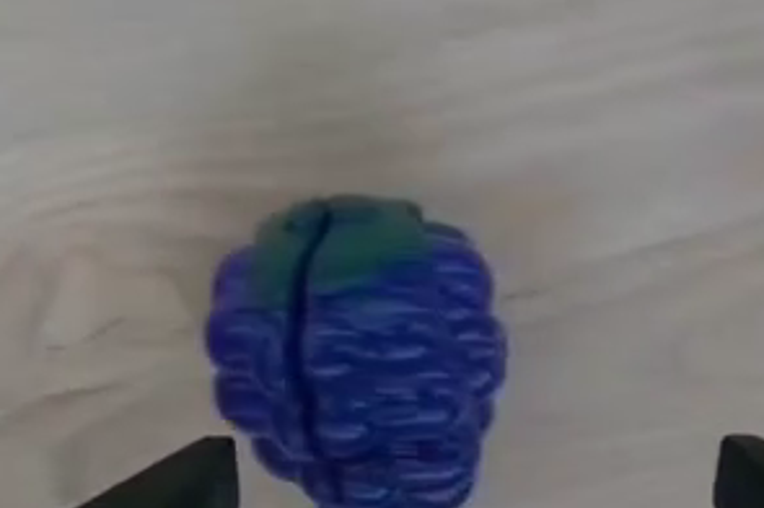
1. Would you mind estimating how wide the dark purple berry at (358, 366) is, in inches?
1.8
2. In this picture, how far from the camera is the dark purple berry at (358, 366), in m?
0.121
